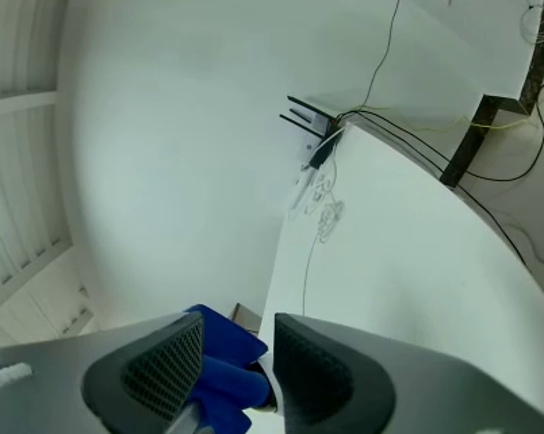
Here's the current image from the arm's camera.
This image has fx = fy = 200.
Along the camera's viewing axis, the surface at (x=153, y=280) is 1.558m out.
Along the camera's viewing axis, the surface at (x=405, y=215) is 0.235m out.
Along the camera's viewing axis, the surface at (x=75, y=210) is 1.345m out.
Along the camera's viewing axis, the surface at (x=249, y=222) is 1.162m out.
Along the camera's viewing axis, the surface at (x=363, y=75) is 0.726m out.
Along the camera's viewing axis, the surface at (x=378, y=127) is 0.664m out.
